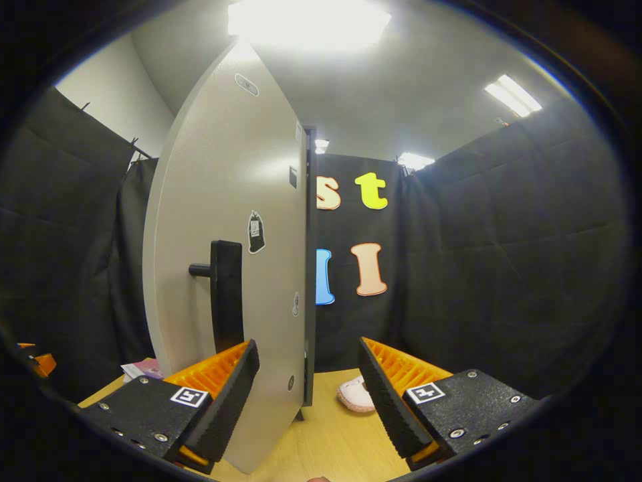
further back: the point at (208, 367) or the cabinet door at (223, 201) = cabinet door at (223, 201)
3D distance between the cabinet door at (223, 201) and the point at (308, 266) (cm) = 27.9
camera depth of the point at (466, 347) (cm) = 62.8
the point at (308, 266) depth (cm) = 41.8
